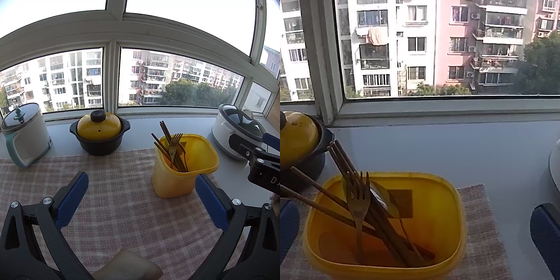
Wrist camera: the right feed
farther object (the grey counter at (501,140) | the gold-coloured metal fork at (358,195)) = grey counter
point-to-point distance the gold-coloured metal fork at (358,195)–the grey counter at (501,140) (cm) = 38
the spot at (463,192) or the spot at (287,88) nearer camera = spot at (463,192)
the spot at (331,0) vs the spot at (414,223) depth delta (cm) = 15
